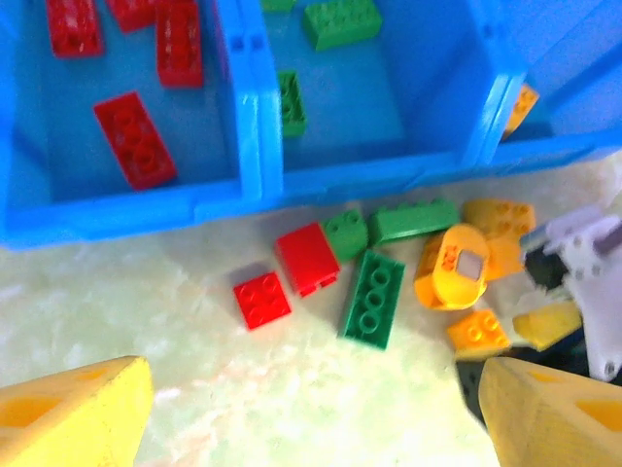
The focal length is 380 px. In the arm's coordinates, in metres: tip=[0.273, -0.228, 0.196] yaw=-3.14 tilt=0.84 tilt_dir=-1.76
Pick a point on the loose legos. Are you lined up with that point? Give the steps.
Loose legos: at (372, 298)
Spot straight below the gripper: (260, 353)
Gap right in the picture ≈ 0.076 m
Gap up in the picture ≈ 0.039 m
Picture right, in the arm's axes = (cos(yaw), sin(yaw)) = (cos(-3.14), sin(-3.14)) = (-1.000, -0.002)
Picture up, in the arm's axes = (-sin(yaw), cos(yaw)) = (0.002, -1.000)
Move = gap right * picture right + gap up * picture up = 0.076 * (-1.000, -0.002) + 0.039 * (0.002, -1.000) = (-0.076, -0.039) m
New position = tip + move = (0.273, -0.228) + (-0.076, -0.039) = (0.197, -0.267) m
Distance to move = sqrt((-0.076)^2 + (-0.039)^2) = 0.085 m
Lined up (within 0.02 m)? 0.085 >= 0.02, so no
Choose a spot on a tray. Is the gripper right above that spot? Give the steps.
Tray: at (255, 126)
Spot straight below the gripper: (260, 353)
Gap right in the picture ≈ -0.017 m
Gap up in the picture ≈ 0.114 m
Picture right, in the arm's axes = (cos(yaw), sin(yaw)) = (cos(-3.14), sin(-3.14)) = (-1.000, -0.002)
Picture up, in the arm's axes = (-sin(yaw), cos(yaw)) = (0.002, -1.000)
Move = gap right * picture right + gap up * picture up = -0.017 * (-1.000, -0.002) + 0.114 * (0.002, -1.000) = (0.017, -0.114) m
New position = tip + move = (0.273, -0.228) + (0.017, -0.114) = (0.290, -0.342) m
Distance to move = sqrt(0.017^2 + (-0.114)^2) = 0.115 m
Lined up (within 0.02 m)? 0.115 >= 0.02, so no
